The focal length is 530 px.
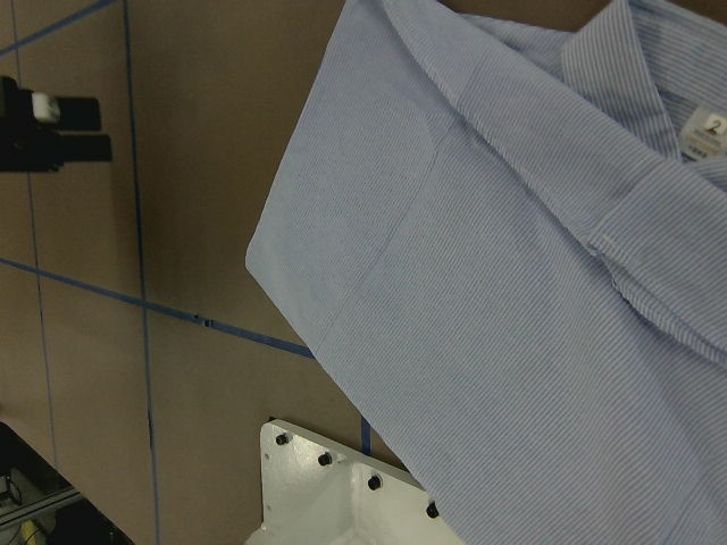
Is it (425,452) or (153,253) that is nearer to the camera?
(425,452)

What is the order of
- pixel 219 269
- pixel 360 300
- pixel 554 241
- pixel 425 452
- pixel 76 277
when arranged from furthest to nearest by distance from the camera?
pixel 76 277 → pixel 219 269 → pixel 360 300 → pixel 425 452 → pixel 554 241

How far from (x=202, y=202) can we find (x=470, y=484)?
41.0 centimetres

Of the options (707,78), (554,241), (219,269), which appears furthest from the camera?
(219,269)

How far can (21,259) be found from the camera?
1015mm

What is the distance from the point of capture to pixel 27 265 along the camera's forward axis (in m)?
0.990

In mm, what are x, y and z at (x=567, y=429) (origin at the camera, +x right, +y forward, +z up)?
(128, 332, -101)

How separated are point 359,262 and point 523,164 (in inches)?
6.21

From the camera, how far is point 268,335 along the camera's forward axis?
1.783 feet

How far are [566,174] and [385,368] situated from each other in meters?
0.203

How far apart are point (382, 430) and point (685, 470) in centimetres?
21.4

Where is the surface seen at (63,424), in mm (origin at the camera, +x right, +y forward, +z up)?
(-556, 965, -283)

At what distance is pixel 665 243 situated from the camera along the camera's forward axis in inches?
11.44

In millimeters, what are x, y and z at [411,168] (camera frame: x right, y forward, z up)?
(35, 397, 77)

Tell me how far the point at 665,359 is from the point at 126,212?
65.9cm

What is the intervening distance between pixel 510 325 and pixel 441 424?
95 millimetres

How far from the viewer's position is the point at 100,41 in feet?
2.321

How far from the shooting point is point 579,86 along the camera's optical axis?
31.2cm

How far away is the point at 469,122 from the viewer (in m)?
0.357

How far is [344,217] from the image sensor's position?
0.442 m

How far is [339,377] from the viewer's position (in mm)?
458

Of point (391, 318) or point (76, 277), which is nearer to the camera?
point (391, 318)

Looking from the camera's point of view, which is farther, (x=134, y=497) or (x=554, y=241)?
(x=134, y=497)
